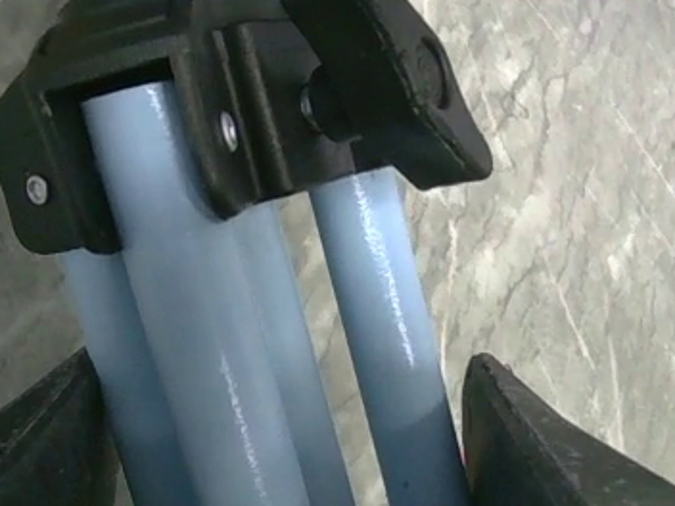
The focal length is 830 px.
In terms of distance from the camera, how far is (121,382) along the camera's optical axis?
11.6cm

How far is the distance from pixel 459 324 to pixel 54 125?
153mm

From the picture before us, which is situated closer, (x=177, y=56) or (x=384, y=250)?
(x=177, y=56)

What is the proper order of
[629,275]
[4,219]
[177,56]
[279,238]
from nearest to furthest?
[177,56]
[279,238]
[4,219]
[629,275]

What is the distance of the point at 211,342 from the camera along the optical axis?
10.4cm

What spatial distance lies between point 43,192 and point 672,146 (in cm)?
28.8

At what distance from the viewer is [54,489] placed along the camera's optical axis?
0.319 feet

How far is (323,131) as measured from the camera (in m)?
0.110

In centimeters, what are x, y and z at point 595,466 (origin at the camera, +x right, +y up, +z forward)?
(2.9, -2.4, 9.2)

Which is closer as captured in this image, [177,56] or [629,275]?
[177,56]

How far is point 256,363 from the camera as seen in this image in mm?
107

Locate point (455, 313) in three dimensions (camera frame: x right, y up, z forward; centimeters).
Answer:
(3.3, -1.7, 23.3)

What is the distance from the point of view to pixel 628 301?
29.0 centimetres

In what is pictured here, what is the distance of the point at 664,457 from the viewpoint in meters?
0.287

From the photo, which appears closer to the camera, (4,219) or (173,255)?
(173,255)

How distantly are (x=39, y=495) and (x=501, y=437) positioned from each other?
0.057 meters

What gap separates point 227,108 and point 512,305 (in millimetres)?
165

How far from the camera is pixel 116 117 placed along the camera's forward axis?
0.099m

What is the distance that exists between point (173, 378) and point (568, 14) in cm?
24.6

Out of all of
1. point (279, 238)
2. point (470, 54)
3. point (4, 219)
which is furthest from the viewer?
point (470, 54)

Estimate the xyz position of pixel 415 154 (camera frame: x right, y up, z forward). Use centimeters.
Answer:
(1.0, 1.3, 11.2)

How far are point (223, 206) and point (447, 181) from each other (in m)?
0.033

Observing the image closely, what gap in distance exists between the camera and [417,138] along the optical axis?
109 millimetres
